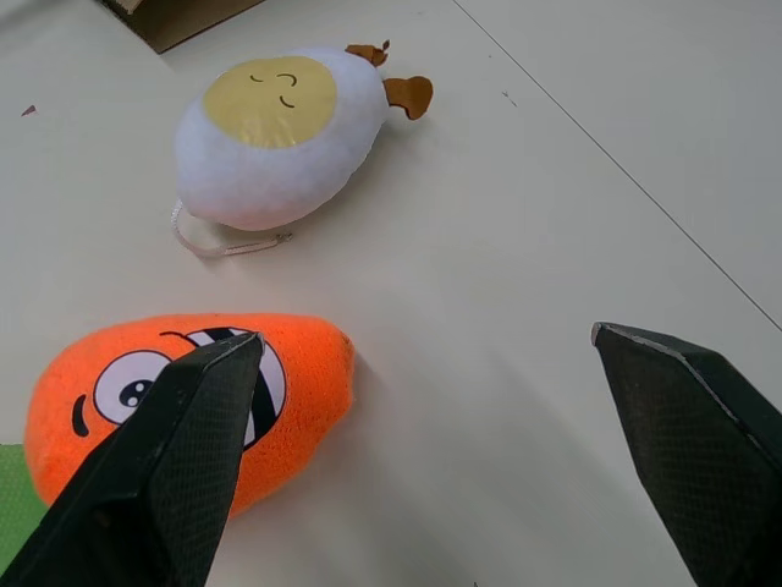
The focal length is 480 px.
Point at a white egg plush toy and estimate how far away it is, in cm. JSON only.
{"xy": [275, 137], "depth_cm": 18.8}
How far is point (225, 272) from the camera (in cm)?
22.9
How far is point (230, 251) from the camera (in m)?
0.225
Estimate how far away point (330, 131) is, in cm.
19.6
